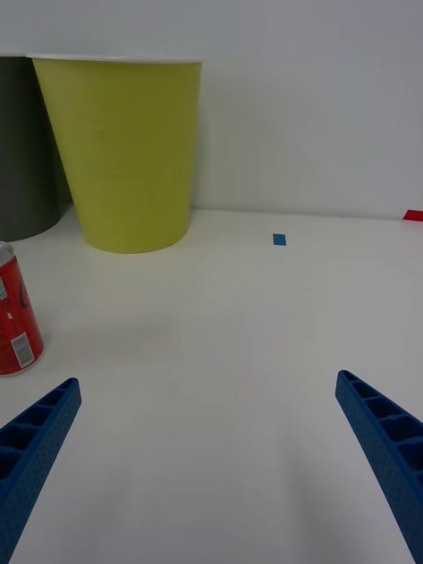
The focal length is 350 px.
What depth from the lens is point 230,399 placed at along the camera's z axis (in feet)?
0.926

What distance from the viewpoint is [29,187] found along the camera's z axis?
47.9 cm

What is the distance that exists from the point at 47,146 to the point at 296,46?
372 millimetres

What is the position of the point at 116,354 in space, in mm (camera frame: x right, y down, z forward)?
(-87, 66, 319)

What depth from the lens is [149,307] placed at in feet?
1.246

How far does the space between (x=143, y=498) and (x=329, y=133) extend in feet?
1.760

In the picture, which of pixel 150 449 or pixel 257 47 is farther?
pixel 257 47

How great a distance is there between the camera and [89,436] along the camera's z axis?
0.249 meters

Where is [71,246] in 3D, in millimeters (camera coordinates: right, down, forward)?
(-197, -51, 493)

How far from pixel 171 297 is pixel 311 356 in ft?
0.538

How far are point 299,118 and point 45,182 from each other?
0.389 metres

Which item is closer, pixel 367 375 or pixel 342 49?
pixel 367 375

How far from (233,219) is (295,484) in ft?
1.421

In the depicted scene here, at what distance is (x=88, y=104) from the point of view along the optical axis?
0.362 m

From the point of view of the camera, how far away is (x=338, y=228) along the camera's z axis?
22.66 inches

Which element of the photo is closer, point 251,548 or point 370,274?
point 251,548

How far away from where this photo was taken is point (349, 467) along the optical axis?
23.8 centimetres

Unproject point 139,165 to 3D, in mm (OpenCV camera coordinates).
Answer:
(-84, -136, 411)

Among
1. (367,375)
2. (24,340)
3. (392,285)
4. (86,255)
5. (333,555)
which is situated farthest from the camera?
(86,255)

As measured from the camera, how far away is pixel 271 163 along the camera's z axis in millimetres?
570

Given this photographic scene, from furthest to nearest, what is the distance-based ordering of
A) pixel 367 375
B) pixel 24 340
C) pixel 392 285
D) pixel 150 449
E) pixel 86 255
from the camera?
pixel 86 255, pixel 392 285, pixel 367 375, pixel 24 340, pixel 150 449

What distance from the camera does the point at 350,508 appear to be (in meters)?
0.216

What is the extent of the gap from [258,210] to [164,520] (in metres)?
0.506
